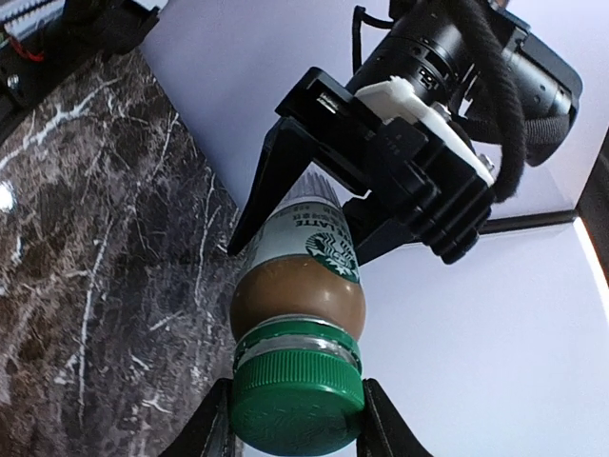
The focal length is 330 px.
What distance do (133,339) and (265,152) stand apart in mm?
381

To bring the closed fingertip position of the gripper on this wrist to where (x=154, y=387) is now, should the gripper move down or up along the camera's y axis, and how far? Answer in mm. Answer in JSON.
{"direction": "down", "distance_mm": 186}

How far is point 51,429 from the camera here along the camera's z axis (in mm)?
243

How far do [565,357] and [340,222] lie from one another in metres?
0.791

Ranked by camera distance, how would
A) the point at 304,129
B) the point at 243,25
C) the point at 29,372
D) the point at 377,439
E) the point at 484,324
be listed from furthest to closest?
the point at 484,324, the point at 243,25, the point at 29,372, the point at 304,129, the point at 377,439

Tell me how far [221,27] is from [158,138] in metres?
0.218

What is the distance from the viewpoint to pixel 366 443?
7.9 centimetres

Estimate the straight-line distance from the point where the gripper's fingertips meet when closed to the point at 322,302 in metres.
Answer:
0.031

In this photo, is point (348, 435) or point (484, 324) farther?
point (484, 324)

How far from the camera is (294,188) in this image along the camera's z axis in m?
0.158

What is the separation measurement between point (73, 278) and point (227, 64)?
1.414 ft

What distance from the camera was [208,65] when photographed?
1.730ft

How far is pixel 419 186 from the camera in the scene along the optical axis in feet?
0.243

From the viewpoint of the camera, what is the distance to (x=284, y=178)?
5.91 inches

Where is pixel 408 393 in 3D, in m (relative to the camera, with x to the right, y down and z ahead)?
(0.254, 0.369, 0.639)

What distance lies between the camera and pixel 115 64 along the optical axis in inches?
15.86

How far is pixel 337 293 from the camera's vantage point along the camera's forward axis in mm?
101

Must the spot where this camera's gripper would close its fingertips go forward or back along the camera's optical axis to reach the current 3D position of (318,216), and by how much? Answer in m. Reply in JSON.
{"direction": "forward", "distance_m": 0.037}

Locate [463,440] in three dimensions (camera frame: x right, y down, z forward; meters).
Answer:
(0.360, 0.451, 0.532)

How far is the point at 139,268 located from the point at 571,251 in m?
1.022

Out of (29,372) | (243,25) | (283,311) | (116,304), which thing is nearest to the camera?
(283,311)

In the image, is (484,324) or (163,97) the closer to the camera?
(163,97)

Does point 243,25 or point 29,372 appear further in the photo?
point 243,25

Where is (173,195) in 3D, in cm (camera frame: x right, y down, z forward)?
(-21.1, -5.8, 53.7)

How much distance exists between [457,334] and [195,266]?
605mm

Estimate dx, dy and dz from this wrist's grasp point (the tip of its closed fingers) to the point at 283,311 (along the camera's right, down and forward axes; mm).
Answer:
(-4, -27, 5)

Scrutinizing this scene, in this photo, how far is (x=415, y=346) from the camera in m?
0.702
